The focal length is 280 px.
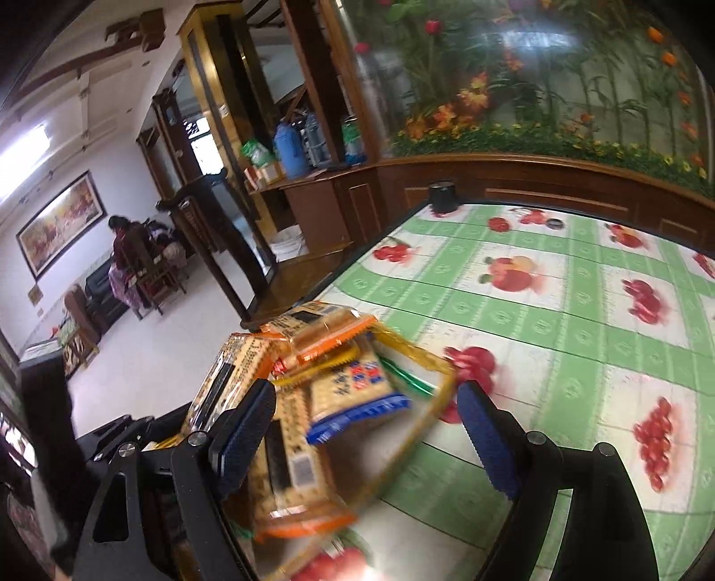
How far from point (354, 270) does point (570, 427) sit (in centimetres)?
35.5

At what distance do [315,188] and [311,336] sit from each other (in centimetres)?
139.4

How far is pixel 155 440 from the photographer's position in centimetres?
14.4

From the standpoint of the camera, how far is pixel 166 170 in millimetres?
3241

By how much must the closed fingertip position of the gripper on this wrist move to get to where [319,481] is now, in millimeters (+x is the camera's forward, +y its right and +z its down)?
(5, -27, 64)

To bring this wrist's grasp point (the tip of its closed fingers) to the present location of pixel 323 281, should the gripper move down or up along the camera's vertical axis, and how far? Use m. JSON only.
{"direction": "up", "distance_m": 0.076}

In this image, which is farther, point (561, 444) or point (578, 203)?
point (578, 203)

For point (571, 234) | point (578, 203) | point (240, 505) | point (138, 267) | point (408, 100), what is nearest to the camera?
point (240, 505)

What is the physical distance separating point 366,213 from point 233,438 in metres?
1.476

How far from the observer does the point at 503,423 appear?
79mm

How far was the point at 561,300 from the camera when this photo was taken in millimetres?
267

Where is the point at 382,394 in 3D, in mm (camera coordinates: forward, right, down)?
(171, 12, 56)

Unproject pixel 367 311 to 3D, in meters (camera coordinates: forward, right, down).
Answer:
(0.348, 0.004, 0.005)

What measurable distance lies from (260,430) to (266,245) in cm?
115.1

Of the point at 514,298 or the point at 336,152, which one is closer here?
the point at 514,298

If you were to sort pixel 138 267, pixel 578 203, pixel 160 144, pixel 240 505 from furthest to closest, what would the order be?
pixel 160 144 → pixel 138 267 → pixel 578 203 → pixel 240 505

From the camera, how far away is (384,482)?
0.173 m

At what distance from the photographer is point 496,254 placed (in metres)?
0.372

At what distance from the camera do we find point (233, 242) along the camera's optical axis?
0.900 m

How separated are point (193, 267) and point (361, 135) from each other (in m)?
3.071

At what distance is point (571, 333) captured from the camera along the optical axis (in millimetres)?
230

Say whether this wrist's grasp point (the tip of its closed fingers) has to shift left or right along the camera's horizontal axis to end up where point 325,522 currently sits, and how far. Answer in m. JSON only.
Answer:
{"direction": "left", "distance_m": 0.023}

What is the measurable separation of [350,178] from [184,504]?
1466mm

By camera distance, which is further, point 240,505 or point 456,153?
point 456,153

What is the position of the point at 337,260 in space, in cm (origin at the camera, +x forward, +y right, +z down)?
(106.6, -10.6, -18.5)

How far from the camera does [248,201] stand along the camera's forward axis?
1872mm

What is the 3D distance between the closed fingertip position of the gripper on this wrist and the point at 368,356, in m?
0.086
